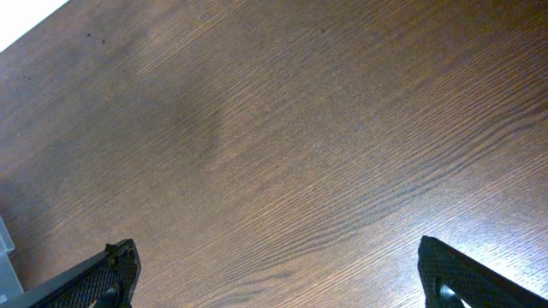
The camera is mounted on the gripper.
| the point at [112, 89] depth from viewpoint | 0.33 meters. |
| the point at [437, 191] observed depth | 0.26 meters. |
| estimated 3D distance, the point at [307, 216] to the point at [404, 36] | 0.21 meters. |
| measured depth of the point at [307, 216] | 0.28 meters. |
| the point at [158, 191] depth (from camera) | 0.31 meters. |
